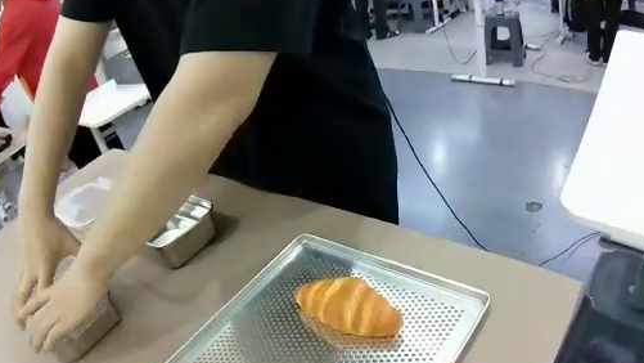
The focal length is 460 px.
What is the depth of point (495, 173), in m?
2.278
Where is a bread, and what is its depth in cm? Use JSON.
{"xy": [343, 303], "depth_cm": 53.4}
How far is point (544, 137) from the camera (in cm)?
246.3
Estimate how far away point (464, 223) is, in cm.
203.2
